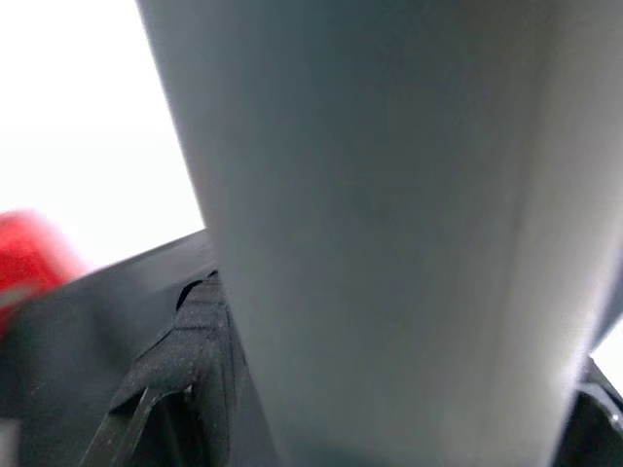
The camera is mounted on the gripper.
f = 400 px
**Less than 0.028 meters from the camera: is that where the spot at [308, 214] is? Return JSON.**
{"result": false}

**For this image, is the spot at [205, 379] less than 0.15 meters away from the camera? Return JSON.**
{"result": true}

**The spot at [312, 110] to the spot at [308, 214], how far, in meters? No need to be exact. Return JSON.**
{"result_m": 0.01}

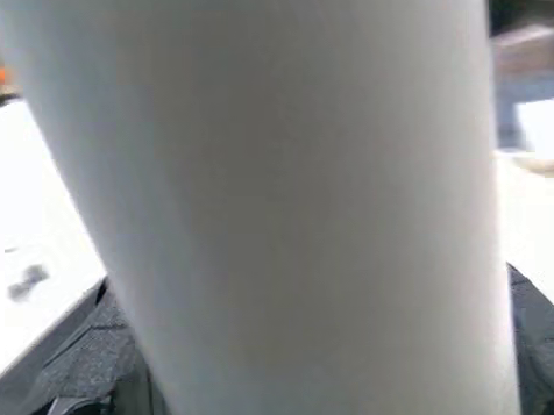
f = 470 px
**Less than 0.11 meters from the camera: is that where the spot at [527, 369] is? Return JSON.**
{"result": true}

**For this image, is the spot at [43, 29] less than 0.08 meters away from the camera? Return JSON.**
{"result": true}

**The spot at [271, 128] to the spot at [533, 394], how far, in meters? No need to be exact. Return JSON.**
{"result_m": 0.05}

